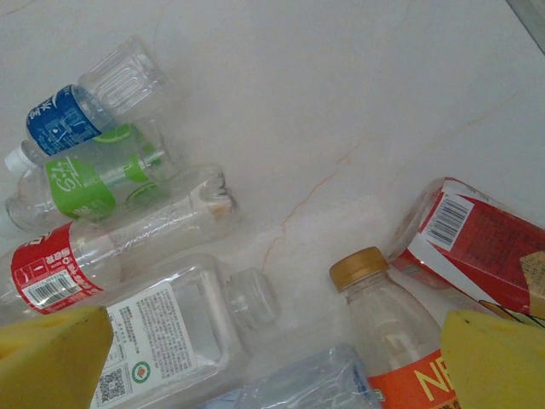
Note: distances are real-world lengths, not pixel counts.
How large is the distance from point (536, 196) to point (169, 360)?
0.303 meters

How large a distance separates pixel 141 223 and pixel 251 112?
14.4 centimetres

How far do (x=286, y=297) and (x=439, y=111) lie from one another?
8.31 inches

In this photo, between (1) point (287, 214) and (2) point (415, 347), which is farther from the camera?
(1) point (287, 214)

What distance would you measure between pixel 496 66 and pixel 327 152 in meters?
0.174

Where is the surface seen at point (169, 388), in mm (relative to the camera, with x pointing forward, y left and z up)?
(212, 65, -117)

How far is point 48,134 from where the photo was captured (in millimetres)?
269

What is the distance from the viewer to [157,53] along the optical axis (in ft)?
1.151

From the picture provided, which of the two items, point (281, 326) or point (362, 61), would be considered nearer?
point (281, 326)

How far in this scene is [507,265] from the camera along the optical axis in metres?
0.194

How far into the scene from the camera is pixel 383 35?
1.066ft

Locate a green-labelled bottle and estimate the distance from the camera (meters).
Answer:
(85,183), 0.252 meters

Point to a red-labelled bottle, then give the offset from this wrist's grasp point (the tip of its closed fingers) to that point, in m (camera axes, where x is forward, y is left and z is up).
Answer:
[55,273], offset (0.138, 0.152, -0.014)

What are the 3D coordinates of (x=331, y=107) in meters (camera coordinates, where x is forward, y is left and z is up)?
(0.309, -0.056, 0.089)

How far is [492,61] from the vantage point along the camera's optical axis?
0.996 feet

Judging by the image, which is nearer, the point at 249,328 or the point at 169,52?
the point at 249,328

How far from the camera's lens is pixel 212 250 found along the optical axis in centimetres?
28.3

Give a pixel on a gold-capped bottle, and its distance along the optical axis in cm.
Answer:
[374, 310], 22.3 cm

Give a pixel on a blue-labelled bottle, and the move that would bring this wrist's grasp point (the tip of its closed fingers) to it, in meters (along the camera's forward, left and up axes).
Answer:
(72, 111), offset (0.174, 0.161, 0.109)

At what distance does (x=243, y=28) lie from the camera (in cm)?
34.7

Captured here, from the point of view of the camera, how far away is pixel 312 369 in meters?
0.220

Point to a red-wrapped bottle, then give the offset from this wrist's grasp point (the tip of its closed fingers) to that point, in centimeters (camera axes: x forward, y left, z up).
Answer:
[476,238], offset (10.6, -12.2, 1.3)
